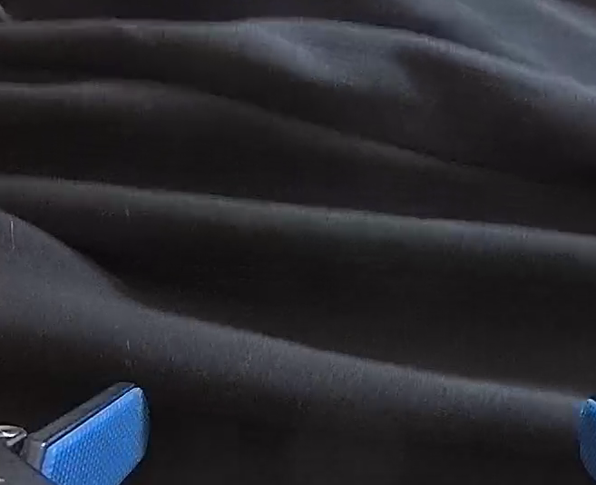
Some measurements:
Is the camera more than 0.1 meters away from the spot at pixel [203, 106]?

Yes.

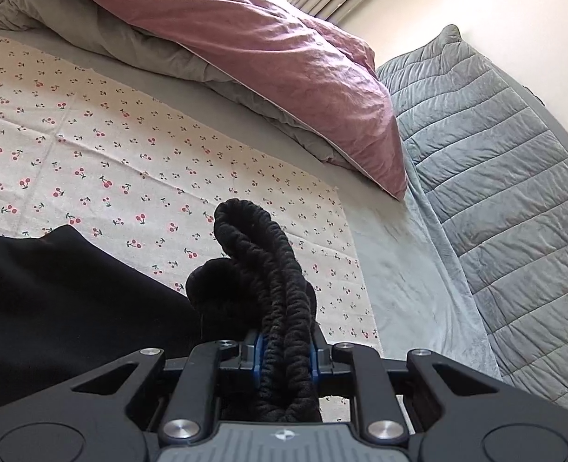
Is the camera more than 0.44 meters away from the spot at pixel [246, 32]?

Yes.

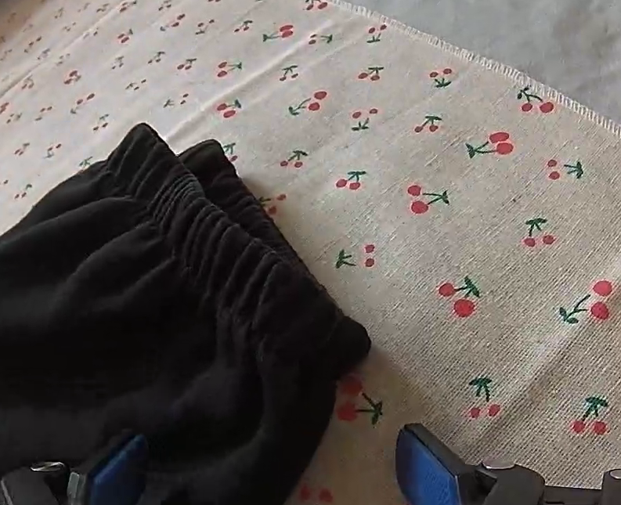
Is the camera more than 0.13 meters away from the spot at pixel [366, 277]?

Yes.

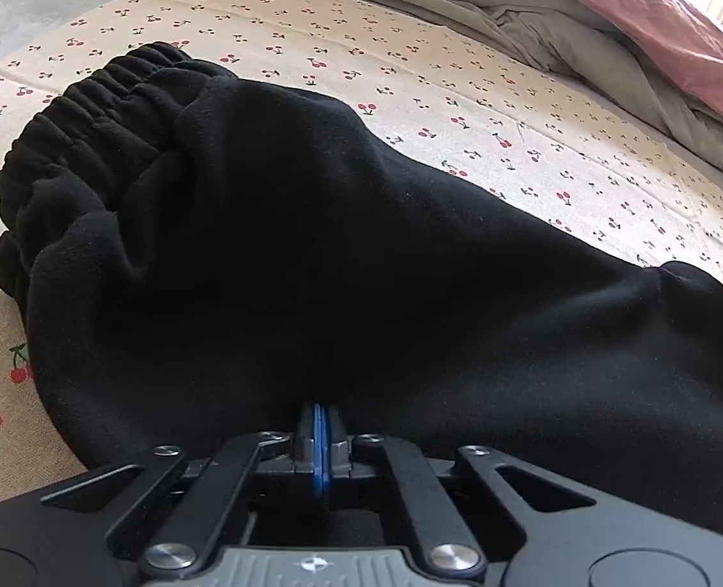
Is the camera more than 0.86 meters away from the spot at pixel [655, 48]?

No.

